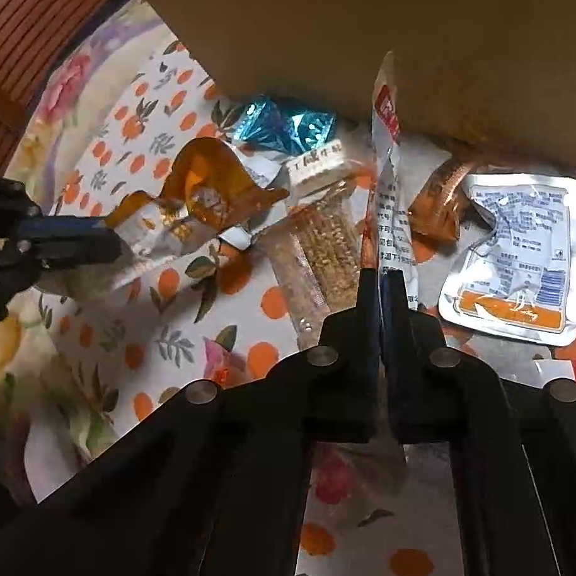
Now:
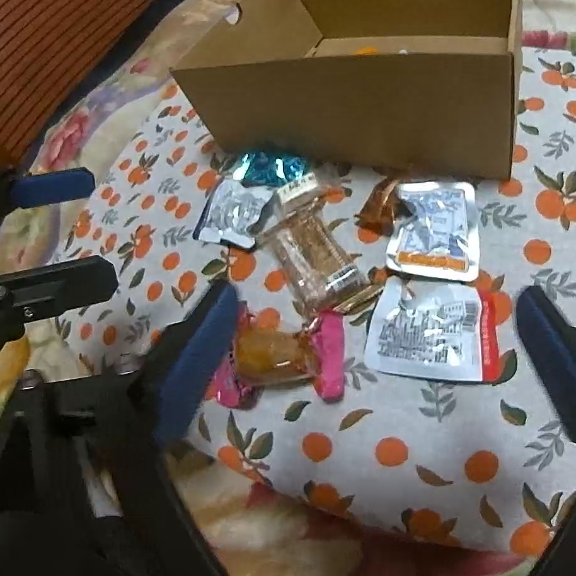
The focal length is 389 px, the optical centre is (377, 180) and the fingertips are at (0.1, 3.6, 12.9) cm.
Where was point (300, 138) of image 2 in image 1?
[325, 86]
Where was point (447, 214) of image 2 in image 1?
[543, 234]
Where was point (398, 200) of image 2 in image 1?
[468, 201]
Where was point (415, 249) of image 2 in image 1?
[488, 290]
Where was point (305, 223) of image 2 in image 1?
[320, 228]
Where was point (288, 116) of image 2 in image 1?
[309, 52]
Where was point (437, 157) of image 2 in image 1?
[534, 129]
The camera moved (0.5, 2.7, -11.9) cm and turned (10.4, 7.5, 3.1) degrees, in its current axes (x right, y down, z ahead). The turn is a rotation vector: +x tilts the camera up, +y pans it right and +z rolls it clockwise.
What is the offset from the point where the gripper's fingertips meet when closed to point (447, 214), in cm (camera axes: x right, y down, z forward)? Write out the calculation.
In image 1: (543, 234)
Lens distortion: large, but it mostly cancels out here
Without the rotation = (543, 234) rotated by (-10.4, -7.5, -3.1) degrees = (495, 297)
Disparity in y = 297 − 214 = 83 px
Pixels from centre = 297 − 180 = 117 px
Depth = (focal length × move down − pixels from centre × move ahead) ÷ disparity = (389 × 2.7 − 117 × (-11.9)) ÷ 83 = (1050.3 − (-1392.3)) ÷ 83 = 2442.6 ÷ 83 = 29.4 cm
Right of the camera = (x − centre x) × depth ÷ focal length = (447 − 377) × 29.4 ÷ 389 = 5.3 cm
Down from the camera = (y − centre y) × depth ÷ focal length = (214 − 180) × 29.4 ÷ 389 = 2.6 cm
Offset = (right, down, depth) − fingertips = (5.3, 2.6, 29.4) − (0.1, 3.6, 12.9) = (5.2, -1.0, 16.5) cm
Between the fingers? no
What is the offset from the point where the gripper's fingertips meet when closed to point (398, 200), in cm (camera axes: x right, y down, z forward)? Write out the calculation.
In image 1: (468, 201)
Lens distortion: small
Without the rotation = (468, 201) rotated by (-10.4, -7.5, -3.1) degrees = (420, 268)
Disparity in y = 268 − 200 = 68 px
Pixels from centre = 268 − 180 = 88 px
Depth = (focal length × move down − pixels from centre × move ahead) ÷ disparity = (389 × 2.7 − 88 × (-11.9)) ÷ 68 = (1050.3 − (-1047.2)) ÷ 68 = 2097.5 ÷ 68 = 30.8 cm
Right of the camera = (x − centre x) × depth ÷ focal length = (398 − 377) × 30.8 ÷ 389 = 1.7 cm
Down from the camera = (y − centre y) × depth ÷ focal length = (200 − 180) × 30.8 ÷ 389 = 1.6 cm
Offset = (right, down, depth) − fingertips = (1.7, 1.6, 30.8) − (0.1, 3.6, 12.9) = (1.6, -2.0, 17.9) cm
Between the fingers? no
